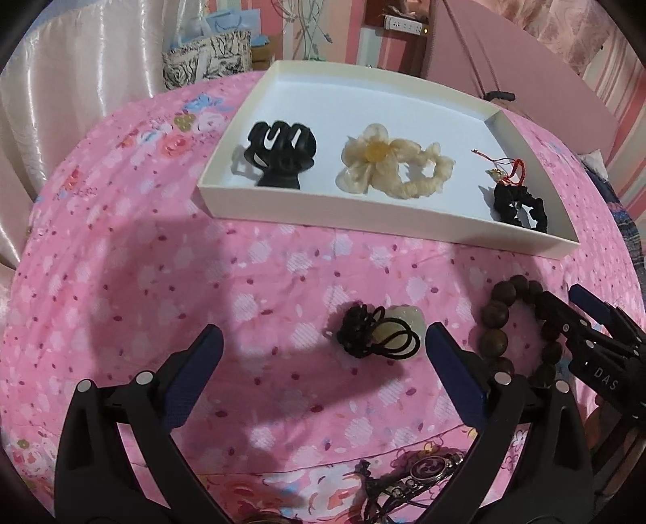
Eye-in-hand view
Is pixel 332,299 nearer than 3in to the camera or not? no
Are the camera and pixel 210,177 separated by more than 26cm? no
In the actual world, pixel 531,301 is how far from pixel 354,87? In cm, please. 31.1
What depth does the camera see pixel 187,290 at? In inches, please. 5.3
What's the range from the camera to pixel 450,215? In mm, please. 138
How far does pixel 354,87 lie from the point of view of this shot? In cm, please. 27.0
